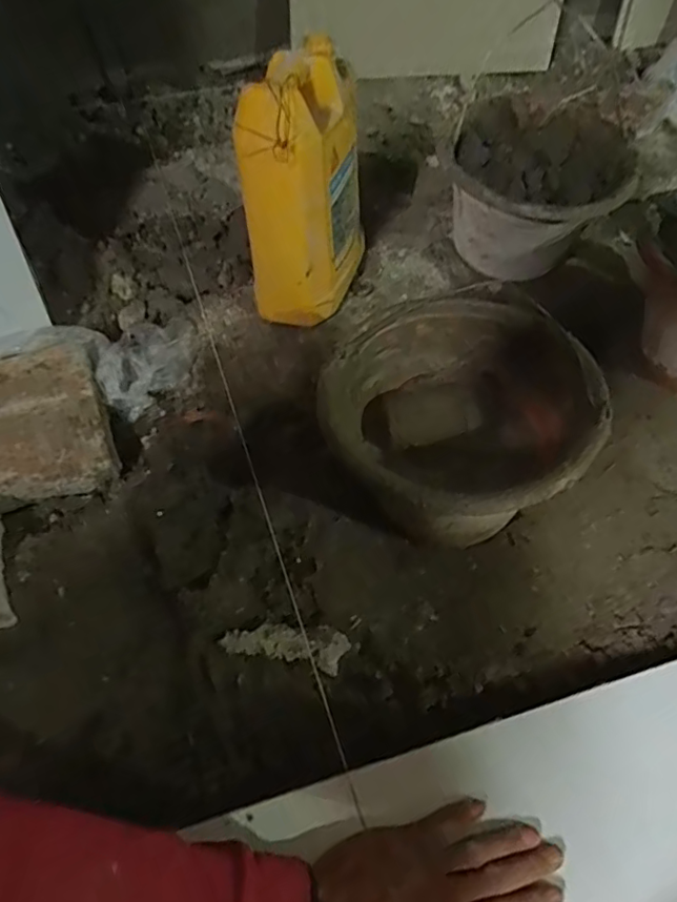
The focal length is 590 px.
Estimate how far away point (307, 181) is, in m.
0.682
